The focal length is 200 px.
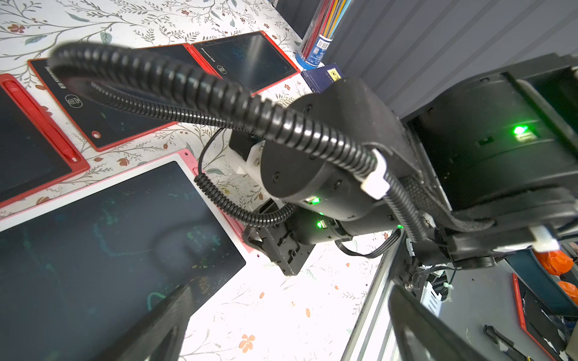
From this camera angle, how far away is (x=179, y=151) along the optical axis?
290 millimetres

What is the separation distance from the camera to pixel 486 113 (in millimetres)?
104

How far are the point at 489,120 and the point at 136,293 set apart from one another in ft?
1.005

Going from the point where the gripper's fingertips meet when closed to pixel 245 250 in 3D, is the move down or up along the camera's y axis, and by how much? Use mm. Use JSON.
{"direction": "down", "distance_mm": 38}

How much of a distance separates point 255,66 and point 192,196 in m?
0.312

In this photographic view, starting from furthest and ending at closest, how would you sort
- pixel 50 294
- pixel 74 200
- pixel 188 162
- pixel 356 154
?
pixel 188 162, pixel 74 200, pixel 50 294, pixel 356 154

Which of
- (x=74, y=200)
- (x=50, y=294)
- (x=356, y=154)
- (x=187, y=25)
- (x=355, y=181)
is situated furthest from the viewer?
(x=187, y=25)

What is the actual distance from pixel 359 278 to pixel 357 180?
30.4 centimetres

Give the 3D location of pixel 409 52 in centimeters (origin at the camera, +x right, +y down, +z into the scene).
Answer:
(31.2, -31.0, 52.3)

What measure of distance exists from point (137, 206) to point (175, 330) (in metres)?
0.204

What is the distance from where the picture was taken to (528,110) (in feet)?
0.318

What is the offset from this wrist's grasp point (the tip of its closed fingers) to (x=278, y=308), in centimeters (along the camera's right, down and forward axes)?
(-1.3, 10.5, 16.6)

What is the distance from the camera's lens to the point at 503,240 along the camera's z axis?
0.310 feet

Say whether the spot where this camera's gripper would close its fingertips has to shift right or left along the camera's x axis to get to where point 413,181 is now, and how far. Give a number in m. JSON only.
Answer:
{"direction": "right", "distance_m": 0.059}

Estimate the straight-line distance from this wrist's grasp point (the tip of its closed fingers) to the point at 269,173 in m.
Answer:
0.055

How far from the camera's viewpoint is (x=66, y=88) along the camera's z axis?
9.97 inches

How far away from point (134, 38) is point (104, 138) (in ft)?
0.643

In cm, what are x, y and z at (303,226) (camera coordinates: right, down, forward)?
(1.4, 4.0, 18.7)

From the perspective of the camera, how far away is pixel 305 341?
25.8cm

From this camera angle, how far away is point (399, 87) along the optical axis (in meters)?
0.572

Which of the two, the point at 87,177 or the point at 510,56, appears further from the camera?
the point at 510,56

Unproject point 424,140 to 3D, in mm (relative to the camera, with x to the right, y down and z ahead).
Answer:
(88, -24, 131)

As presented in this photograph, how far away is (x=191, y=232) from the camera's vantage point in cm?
25.1

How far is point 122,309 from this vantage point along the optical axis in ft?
0.638

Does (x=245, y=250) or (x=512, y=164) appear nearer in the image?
(x=512, y=164)
